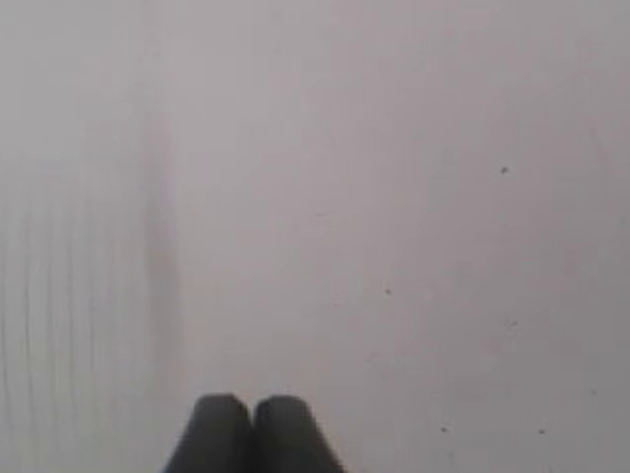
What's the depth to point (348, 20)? 27.9 centimeters.
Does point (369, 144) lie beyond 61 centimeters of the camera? No.
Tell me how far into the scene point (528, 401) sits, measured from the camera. 28.2 centimeters.
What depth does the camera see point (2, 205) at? 28.5 centimeters.
